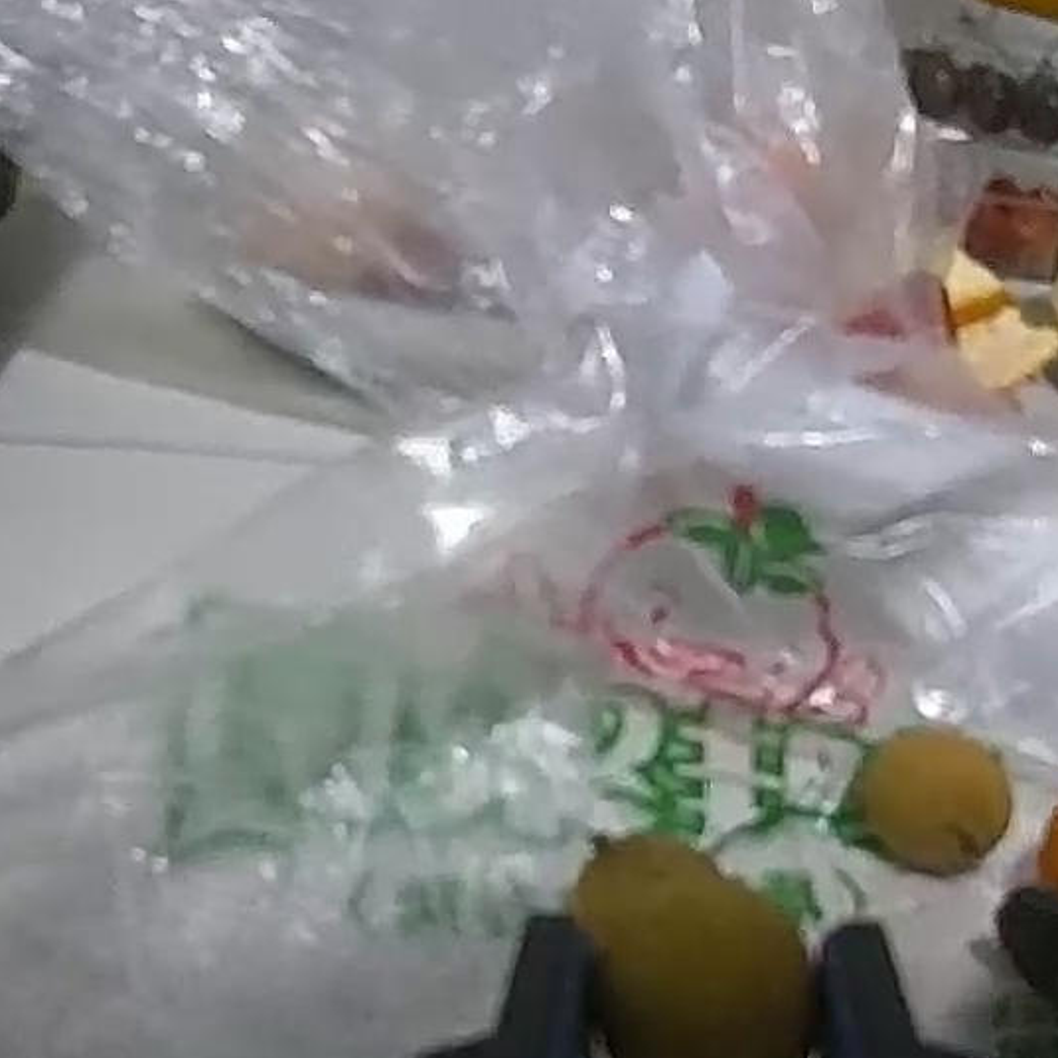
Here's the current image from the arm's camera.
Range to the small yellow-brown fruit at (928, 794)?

About 0.203 metres

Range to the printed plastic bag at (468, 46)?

About 0.242 metres

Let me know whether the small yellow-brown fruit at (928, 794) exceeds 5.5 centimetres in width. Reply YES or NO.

NO

